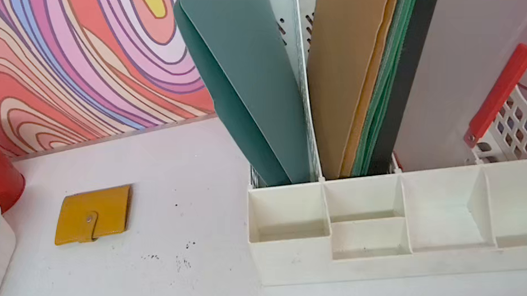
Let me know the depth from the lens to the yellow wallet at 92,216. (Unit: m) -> 0.547 meters from the camera.
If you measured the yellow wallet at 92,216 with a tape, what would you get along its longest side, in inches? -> 4.2 inches or so.
